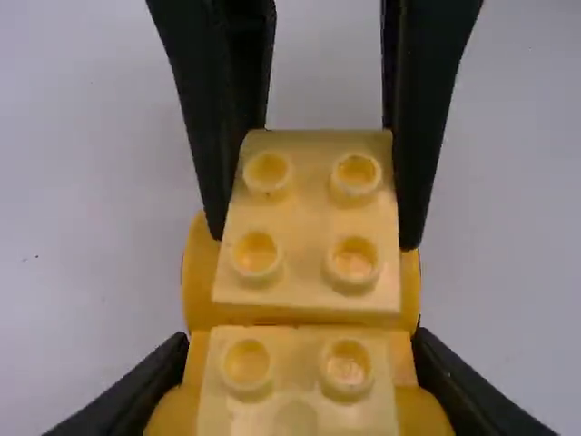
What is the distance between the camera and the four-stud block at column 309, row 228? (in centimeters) 6.5 centimeters
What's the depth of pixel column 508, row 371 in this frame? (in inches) 3.9 inches
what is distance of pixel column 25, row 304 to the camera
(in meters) 0.115 meters
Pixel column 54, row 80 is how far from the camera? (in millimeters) 199 millimeters
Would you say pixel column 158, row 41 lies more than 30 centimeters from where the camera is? No
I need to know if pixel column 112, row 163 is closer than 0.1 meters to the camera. No
